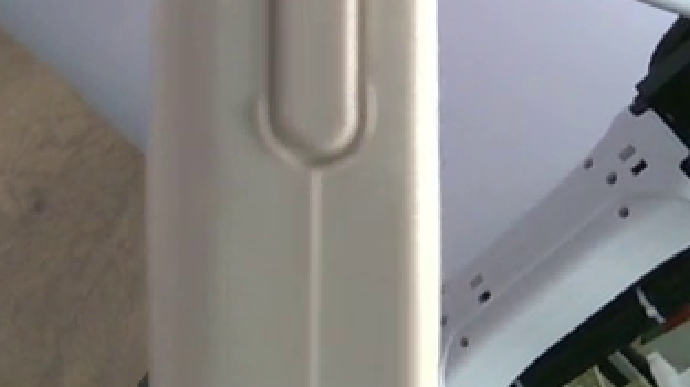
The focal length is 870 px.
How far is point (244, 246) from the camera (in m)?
0.060
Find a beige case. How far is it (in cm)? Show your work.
Location: (295, 164)
Edge pixels: (155, 97), (436, 97)
Span in pixels = 436 − 155 = 281 px
Real span ≈ 2.0 cm
Depth = focal length × real span / span in pixels = 870 × 2.0 / 281 = 6.2 cm
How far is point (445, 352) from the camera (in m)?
0.482
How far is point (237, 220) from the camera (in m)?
0.060
